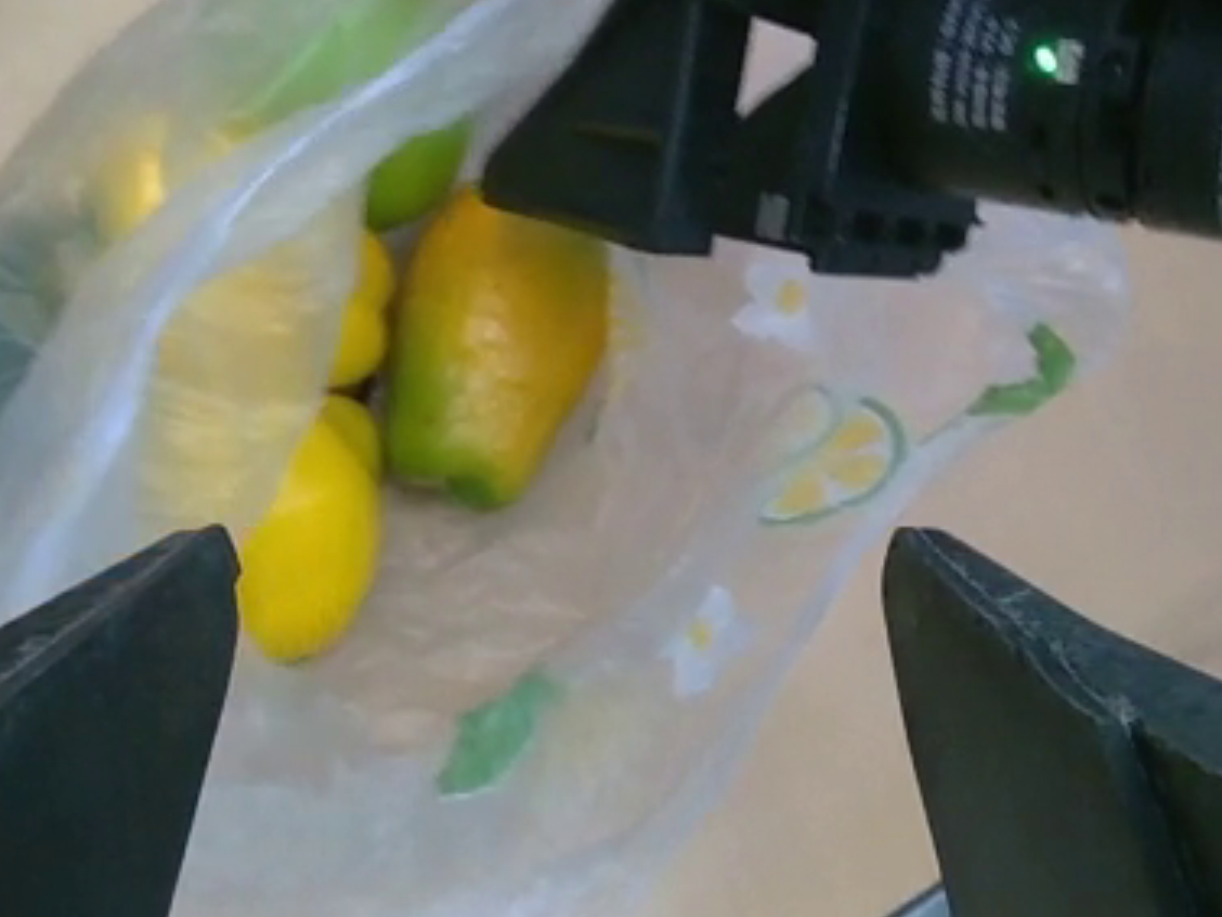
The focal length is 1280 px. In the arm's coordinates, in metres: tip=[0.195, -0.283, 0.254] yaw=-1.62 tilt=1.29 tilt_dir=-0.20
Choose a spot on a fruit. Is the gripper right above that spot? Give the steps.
Fruit: at (505, 297)
Spot straight below the gripper: (183, 756)
Error right in the image ≈ 0.067 m
Error up in the image ≈ 0.128 m
Image right, in the arm's axes = (cos(yaw), sin(yaw)) = (cos(-1.62), sin(-1.62)) = (-0.049, -0.999)
Image up, in the arm's axes = (-sin(yaw), cos(yaw)) = (0.999, -0.049)
Move = error right × image right + error up × image up = 0.067 × (-0.049, -0.999) + 0.128 × (0.999, -0.049) = (0.125, -0.073) m
New position = tip + move = (0.195, -0.283) + (0.125, -0.073) = (0.320, -0.356) m
Length of the move = √(0.125² + (-0.073)²) = 0.145 m
Lined up (within 0.02 m)? 0.145 ≥ 0.02, so no
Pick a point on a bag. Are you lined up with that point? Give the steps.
Bag: at (446, 801)
Spot straight below the gripper: (183, 756)
Error right in the image ≈ 0.078 m
Error up in the image ≈ -0.009 m
Image right, in the arm's axes = (cos(yaw), sin(yaw)) = (cos(-1.62), sin(-1.62)) = (-0.049, -0.999)
Image up, in the arm's axes = (-sin(yaw), cos(yaw)) = (0.999, -0.049)
Move = error right × image right + error up × image up = 0.078 × (-0.049, -0.999) + (-0.009) × (0.999, -0.049) = (-0.013, -0.077) m
New position = tip + move = (0.195, -0.283) + (-0.013, -0.077) = (0.182, -0.360) m
Length of the move = √((-0.013)² + (-0.077)²) = 0.078 m
Lined up (within 0.02 m)? 0.078 ≥ 0.02, so no
